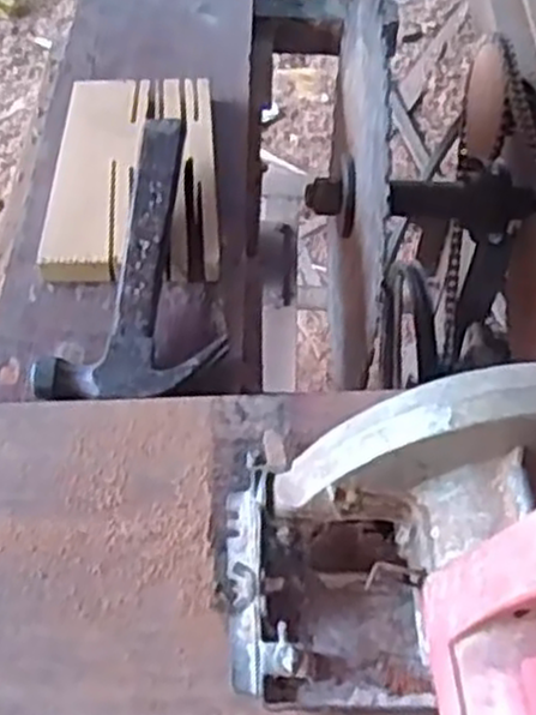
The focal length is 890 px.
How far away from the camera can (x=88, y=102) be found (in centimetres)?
75.8

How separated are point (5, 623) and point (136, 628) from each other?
0.234 feet

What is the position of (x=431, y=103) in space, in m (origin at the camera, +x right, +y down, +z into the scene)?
(0.381, -0.595, 2.077)

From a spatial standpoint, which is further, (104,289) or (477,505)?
(104,289)

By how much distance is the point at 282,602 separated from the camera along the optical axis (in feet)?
1.597

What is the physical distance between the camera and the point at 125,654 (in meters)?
0.486

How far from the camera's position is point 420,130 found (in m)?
2.016

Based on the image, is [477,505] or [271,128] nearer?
[477,505]

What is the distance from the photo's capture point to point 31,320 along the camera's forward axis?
64.4cm

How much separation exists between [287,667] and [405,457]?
119 mm

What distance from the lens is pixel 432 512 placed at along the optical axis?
0.453 m

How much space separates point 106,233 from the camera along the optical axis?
674 mm

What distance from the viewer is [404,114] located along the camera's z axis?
2.035 m

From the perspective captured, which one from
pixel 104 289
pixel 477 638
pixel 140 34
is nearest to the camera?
pixel 477 638

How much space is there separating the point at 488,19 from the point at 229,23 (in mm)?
427

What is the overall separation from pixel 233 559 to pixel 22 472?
14.6 cm

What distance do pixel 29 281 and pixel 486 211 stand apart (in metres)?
0.421

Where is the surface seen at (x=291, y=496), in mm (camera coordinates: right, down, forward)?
(12, 71, 474)

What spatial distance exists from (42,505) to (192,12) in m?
0.560

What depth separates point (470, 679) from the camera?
0.405 metres

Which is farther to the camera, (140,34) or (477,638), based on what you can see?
(140,34)

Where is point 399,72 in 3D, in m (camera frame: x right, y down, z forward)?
(0.321, -0.694, 2.148)

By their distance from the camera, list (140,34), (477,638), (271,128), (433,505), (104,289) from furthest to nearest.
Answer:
(271,128), (140,34), (104,289), (433,505), (477,638)
